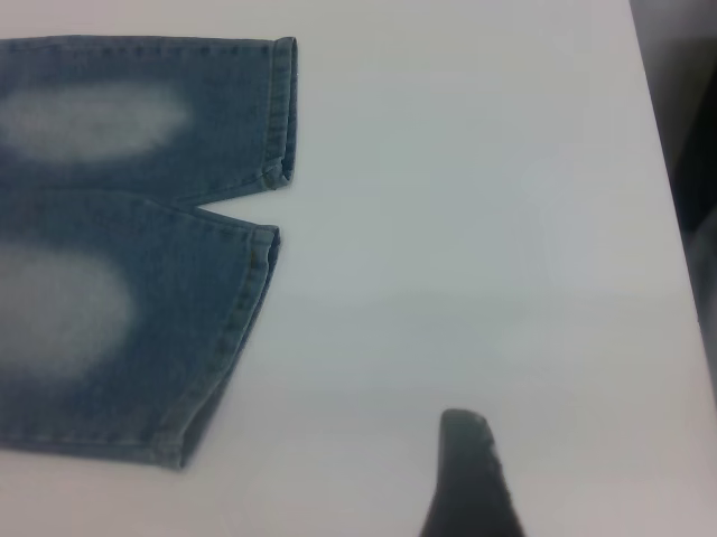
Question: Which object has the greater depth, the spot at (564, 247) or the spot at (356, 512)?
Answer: spot at (564, 247)

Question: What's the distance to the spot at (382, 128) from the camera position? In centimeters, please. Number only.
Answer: 56.0

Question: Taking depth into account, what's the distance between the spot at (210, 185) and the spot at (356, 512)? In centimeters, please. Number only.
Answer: 28.2

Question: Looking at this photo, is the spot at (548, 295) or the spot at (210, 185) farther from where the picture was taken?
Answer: spot at (210, 185)

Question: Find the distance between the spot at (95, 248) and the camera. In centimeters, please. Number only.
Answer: 52.2

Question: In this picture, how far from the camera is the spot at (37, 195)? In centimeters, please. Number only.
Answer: 55.3

